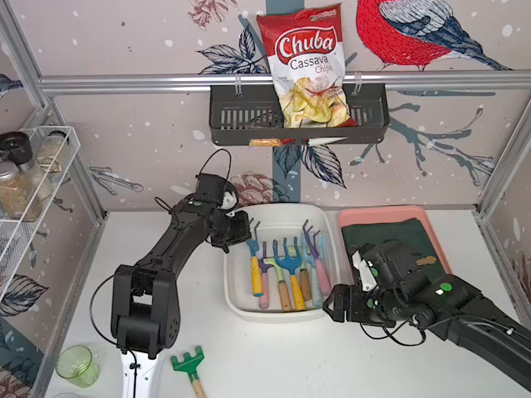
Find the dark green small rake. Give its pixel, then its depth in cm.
(189, 363), 92.1 cm
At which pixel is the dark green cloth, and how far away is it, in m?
(393, 238), 1.150 m
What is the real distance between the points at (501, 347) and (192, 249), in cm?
50.7
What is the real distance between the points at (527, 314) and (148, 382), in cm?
96.1
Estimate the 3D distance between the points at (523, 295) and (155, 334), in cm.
97.9
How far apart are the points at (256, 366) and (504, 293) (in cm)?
66.9
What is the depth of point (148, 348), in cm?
62.4
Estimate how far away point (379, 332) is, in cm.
97.0
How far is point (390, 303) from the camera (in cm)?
64.3
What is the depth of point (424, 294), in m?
0.565
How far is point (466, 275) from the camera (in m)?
1.077
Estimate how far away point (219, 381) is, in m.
0.892
